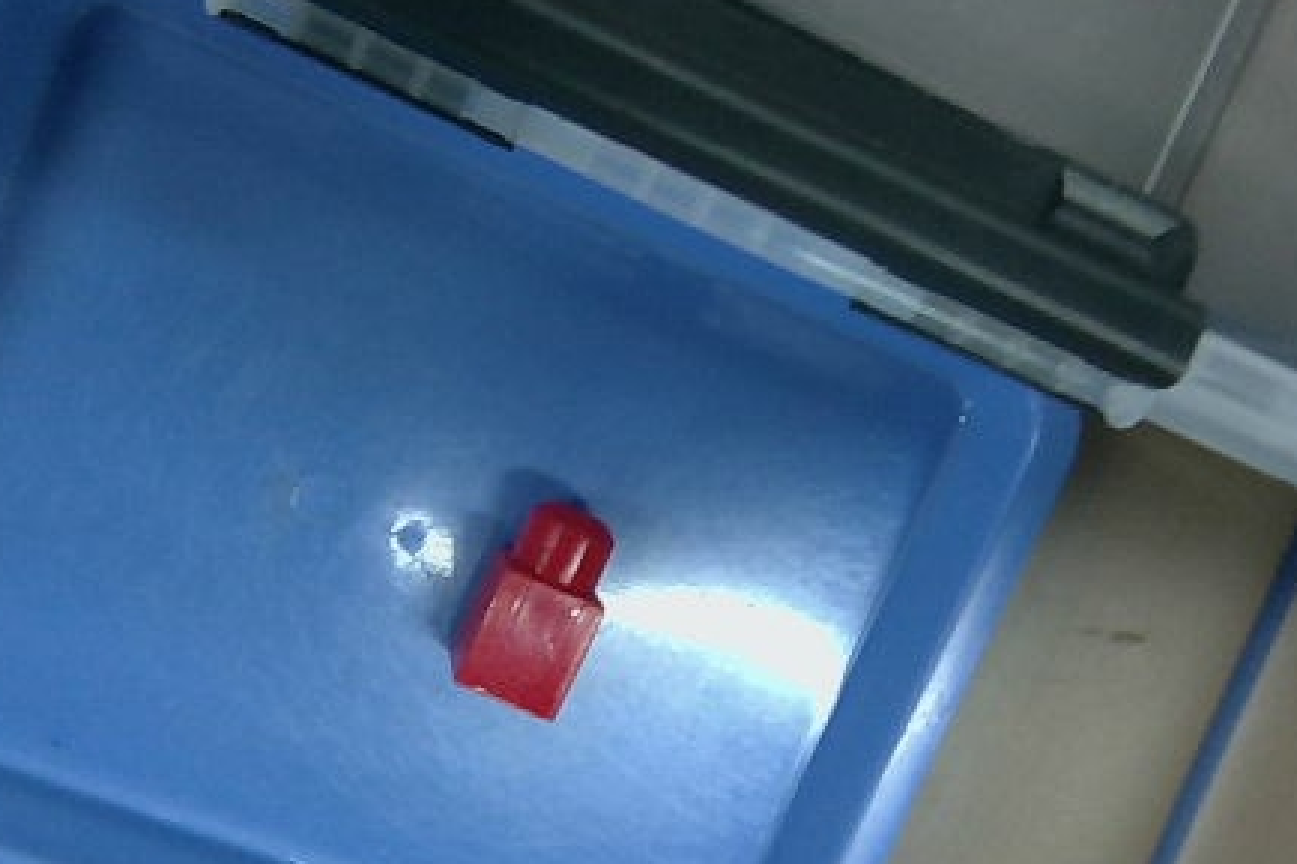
Prompt: What's the real length of the red block seen at column 536, row 611, longest dimension? Roughly is fine.
Response: 6 cm.

Prompt: I want to know how far the red block seen at column 536, row 611 is from the camera. Roughly is fine.
Response: 39 cm.

Prompt: Tell me if the red block seen at column 536, row 611 is wider than 2 cm. Yes or no?
Response: Yes.

